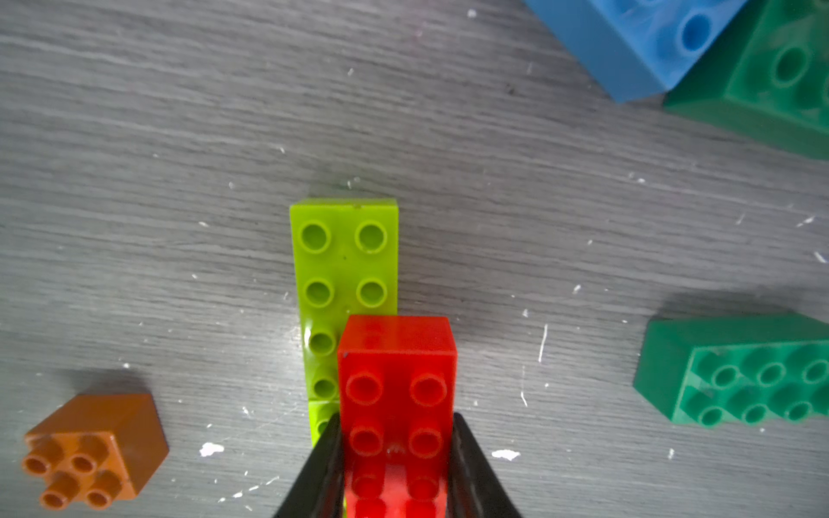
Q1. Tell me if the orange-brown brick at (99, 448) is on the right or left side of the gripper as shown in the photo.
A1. left

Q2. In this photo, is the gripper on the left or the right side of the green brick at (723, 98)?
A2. left

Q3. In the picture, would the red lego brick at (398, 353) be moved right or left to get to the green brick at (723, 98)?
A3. right

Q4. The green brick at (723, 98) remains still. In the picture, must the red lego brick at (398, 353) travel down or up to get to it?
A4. up

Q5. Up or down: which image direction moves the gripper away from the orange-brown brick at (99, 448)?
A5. up

